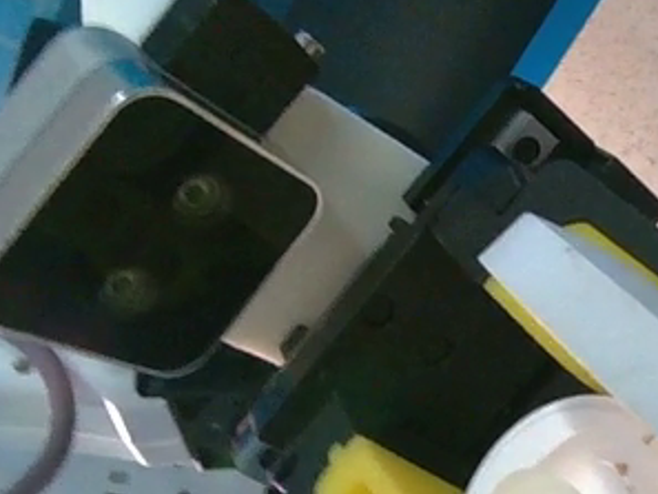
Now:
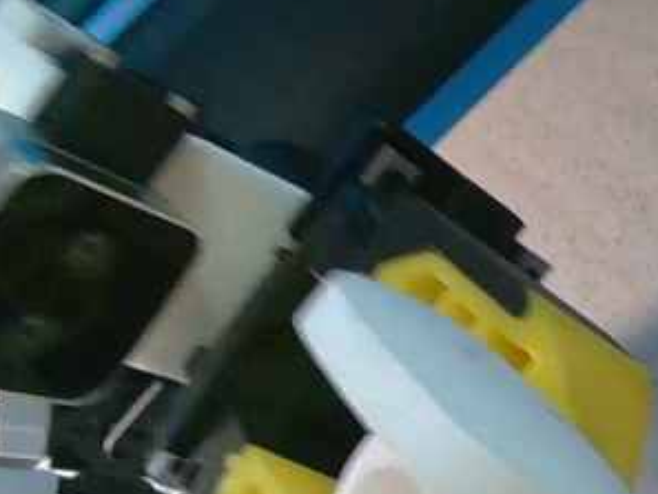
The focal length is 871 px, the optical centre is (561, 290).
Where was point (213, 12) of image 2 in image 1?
out of view
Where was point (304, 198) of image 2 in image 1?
moved
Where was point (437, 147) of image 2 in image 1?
[577, 40]
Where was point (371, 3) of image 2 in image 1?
out of view
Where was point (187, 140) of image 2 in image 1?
moved
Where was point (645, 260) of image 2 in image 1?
out of view
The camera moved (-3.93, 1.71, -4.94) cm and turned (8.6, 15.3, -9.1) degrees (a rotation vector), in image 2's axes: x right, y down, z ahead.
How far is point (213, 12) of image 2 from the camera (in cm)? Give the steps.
Match in image 1: out of view, so can't triangulate
Depth: about 62.4 cm
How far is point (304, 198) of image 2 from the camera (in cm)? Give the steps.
Match in image 1: it moved, so can't triangulate
Depth: about 19.9 cm
